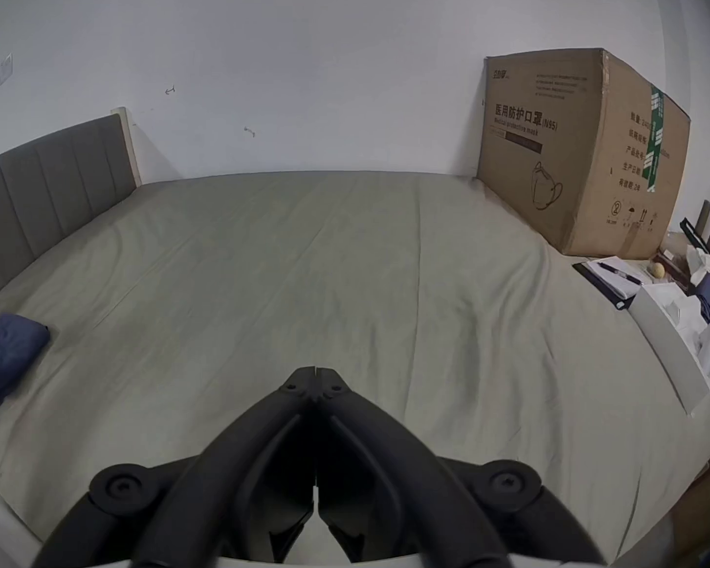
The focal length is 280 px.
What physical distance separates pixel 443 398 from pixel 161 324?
15.78 inches

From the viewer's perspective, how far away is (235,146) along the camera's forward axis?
3.083 ft

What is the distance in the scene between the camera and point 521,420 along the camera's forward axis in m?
0.271

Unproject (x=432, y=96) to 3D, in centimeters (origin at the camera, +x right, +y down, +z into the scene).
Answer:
(31.7, -68.1, 86.0)

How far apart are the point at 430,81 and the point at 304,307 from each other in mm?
947

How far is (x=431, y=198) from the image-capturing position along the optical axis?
793mm

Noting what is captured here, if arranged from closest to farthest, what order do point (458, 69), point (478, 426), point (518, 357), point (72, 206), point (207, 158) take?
1. point (478, 426)
2. point (518, 357)
3. point (72, 206)
4. point (458, 69)
5. point (207, 158)

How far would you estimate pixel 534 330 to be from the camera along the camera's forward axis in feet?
1.250

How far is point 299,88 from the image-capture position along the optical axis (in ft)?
2.701

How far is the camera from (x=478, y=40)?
710mm

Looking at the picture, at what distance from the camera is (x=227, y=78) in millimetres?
767

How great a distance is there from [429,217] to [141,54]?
128.5 cm

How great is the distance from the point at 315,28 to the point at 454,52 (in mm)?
513

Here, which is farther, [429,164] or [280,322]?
[429,164]

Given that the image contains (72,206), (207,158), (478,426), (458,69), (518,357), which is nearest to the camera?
(478,426)

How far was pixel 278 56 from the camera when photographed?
739 mm

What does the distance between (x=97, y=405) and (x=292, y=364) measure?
0.269 meters

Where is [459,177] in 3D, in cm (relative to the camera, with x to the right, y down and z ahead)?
(42.6, -40.8, 101.2)

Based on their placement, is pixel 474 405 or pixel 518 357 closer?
pixel 474 405

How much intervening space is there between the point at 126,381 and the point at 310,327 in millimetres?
266

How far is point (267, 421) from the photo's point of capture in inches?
2.64

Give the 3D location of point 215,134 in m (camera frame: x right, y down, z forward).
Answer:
(-0.542, -0.593, 0.899)

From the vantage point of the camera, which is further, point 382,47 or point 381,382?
point 382,47
